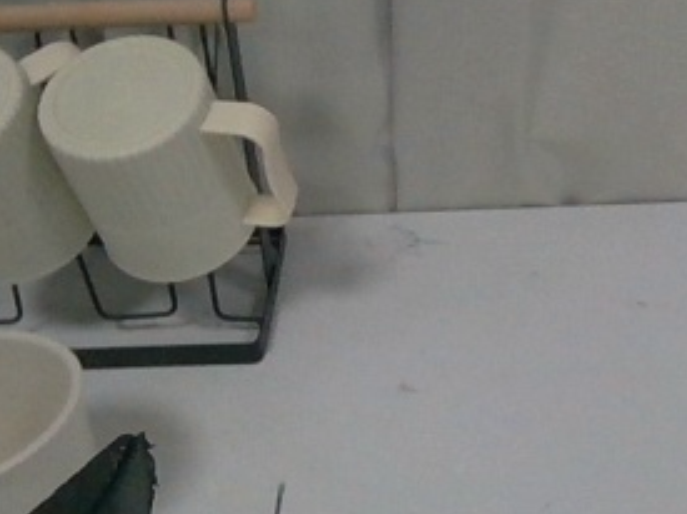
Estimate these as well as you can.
For this image, is pixel (470, 68) less than 98 cm away from the camera? Reply YES or NO.
Answer:
YES.
Report the depth value at pixel (131, 470).
Answer:
9.6 cm.
Looking at this photo, what's the depth of pixel (233, 265)?
Answer:
59.4 cm.
Is distance camera to pixel (350, 96) smaller than 30 cm? Reply YES or NO.
Answer:
NO.
What's the range from the camera to pixel (151, 373)?
Answer:
53.7 cm.
distance camera pixel (73, 343)
Answer:
55.4 cm.
